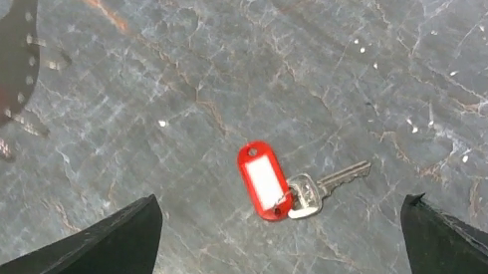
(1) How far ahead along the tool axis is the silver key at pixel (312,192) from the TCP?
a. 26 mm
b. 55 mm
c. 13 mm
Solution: b. 55 mm
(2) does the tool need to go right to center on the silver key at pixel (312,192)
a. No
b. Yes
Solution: b. Yes
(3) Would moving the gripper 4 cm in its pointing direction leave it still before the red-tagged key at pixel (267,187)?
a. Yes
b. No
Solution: a. Yes
